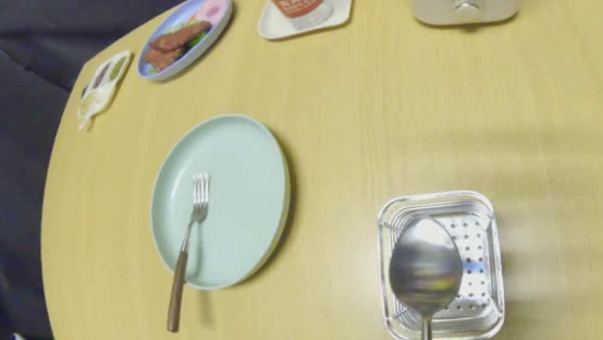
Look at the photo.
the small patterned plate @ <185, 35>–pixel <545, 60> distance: 541mm
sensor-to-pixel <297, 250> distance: 348mm
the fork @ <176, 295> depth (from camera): 346mm
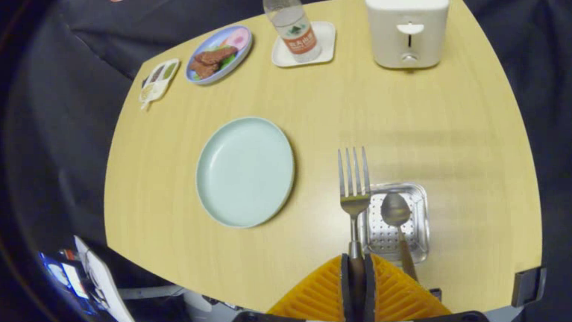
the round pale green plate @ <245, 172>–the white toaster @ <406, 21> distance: 381mm
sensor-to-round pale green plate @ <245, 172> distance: 433mm
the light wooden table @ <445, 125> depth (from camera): 319mm
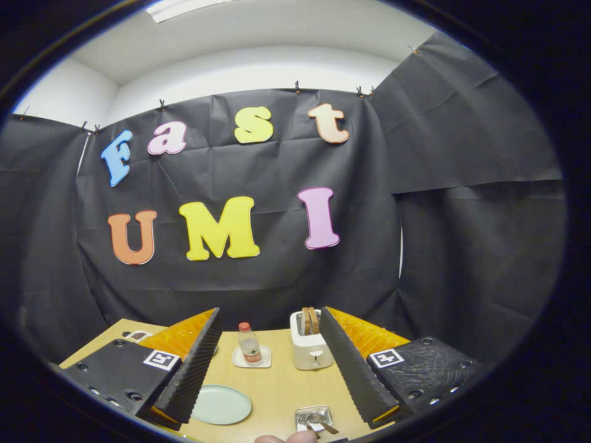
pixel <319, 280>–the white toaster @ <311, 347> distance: 459mm
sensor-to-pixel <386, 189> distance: 878mm
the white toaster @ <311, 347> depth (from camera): 430mm
